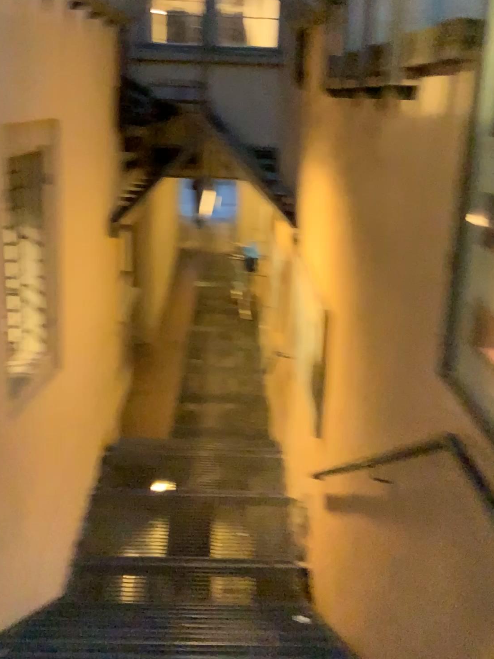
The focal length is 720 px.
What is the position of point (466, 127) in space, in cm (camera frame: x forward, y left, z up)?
(195, -61, 56)

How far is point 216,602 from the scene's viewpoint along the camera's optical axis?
14.5 ft

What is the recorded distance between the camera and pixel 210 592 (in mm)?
4660

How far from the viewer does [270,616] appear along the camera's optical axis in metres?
4.08

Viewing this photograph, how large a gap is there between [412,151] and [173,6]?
247cm

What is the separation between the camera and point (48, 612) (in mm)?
3981

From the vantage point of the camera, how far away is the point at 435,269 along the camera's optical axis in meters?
2.19

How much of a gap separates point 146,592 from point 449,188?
11.2ft

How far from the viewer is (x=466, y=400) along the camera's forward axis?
1.94 metres

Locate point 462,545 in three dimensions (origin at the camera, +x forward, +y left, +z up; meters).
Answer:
(1.95, -0.58, -0.57)

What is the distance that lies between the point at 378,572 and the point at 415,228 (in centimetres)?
130

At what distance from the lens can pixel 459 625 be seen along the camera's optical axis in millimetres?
1958

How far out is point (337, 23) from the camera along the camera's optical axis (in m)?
4.52

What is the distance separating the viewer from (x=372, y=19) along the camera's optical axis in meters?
4.32

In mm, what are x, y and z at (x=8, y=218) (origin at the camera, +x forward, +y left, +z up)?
(4602, 1546, 718)

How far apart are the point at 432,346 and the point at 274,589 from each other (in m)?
3.09
